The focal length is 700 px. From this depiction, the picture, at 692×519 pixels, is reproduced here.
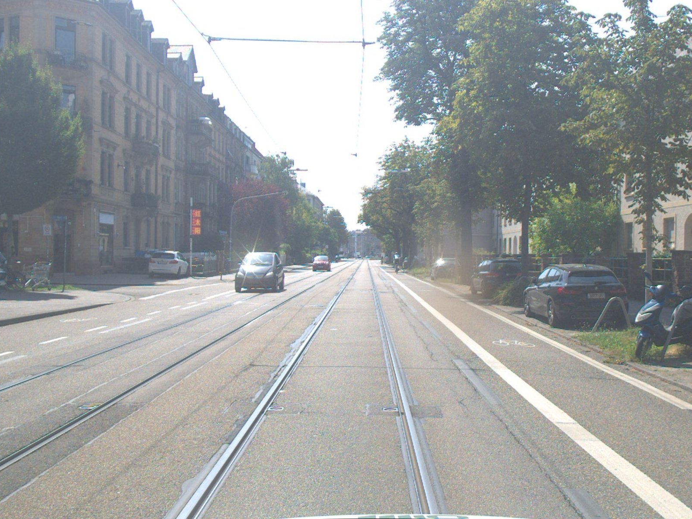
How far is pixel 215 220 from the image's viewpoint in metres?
68.5

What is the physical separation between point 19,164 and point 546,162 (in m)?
19.4

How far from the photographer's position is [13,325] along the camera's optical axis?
1591 cm

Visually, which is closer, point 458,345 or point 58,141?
point 458,345

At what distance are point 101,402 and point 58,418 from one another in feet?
2.49

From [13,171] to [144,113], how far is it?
2698cm

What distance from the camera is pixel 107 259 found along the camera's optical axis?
46513 mm

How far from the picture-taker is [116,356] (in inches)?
421

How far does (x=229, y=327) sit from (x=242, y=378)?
6.17 metres

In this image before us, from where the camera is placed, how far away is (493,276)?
87.8 feet

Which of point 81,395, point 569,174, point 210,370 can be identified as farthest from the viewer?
point 569,174

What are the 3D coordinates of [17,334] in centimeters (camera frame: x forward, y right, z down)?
(1395, -642, 140)

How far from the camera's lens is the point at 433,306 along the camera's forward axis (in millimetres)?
21810

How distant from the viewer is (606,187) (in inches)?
853

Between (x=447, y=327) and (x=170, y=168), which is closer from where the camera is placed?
(x=447, y=327)

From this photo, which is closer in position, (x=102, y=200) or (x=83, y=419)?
(x=83, y=419)

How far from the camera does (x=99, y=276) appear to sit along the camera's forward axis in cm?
4119

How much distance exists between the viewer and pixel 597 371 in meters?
10.2

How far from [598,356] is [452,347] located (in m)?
2.51

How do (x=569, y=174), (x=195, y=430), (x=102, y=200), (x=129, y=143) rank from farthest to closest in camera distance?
(x=129, y=143) > (x=102, y=200) > (x=569, y=174) > (x=195, y=430)

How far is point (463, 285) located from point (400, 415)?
28.2m

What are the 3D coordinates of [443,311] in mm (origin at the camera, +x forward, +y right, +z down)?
(19904, 2776, 1417)

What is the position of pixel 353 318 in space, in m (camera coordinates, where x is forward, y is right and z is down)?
(16.76, 0.18, 1.36)
